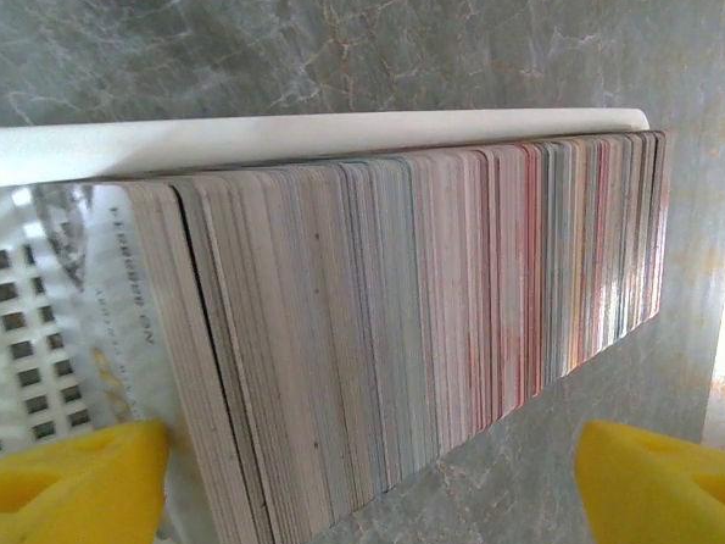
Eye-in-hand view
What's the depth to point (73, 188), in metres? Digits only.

0.083

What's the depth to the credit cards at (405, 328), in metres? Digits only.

0.115

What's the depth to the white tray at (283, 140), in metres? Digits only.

0.102

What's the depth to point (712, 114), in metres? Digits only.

0.372

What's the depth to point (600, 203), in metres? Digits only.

0.165

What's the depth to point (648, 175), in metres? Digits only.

0.186

